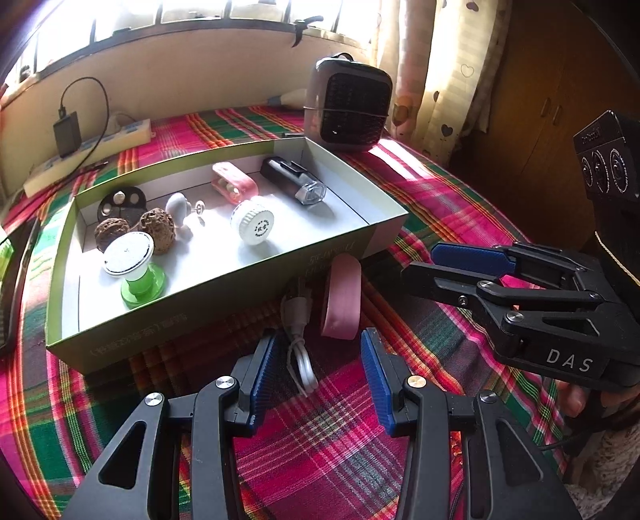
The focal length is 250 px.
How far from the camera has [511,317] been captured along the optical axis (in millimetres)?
65

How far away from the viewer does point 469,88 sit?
1.820ft

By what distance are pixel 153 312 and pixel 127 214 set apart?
0.117 metres

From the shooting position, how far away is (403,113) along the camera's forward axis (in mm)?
417

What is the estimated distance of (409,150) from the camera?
40.9 cm

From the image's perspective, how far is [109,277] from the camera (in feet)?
0.405

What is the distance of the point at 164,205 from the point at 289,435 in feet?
0.650

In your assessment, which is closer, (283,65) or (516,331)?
(516,331)

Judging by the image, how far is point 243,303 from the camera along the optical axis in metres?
0.127

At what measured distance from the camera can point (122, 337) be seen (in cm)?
8.5

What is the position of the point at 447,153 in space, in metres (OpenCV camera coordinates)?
(0.495, -0.461, 0.791)

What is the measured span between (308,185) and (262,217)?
2.46 inches

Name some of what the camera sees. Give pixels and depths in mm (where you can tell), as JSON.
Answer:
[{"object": "white cap", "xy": [253, 222], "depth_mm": 151}, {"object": "coiled white cable", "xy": [298, 340]}, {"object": "pink case", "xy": [342, 298], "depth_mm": 127}, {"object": "box", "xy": [224, 288], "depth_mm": 109}, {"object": "pink clip", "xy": [234, 184], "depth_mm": 178}, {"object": "green-footed stand", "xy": [136, 272], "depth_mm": 103}]

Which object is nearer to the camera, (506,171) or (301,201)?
(301,201)

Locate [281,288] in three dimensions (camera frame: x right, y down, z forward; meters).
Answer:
(-0.022, 0.009, 0.140)

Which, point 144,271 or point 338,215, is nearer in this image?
point 144,271

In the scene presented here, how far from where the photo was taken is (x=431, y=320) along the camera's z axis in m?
0.157

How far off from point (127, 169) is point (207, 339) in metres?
0.256
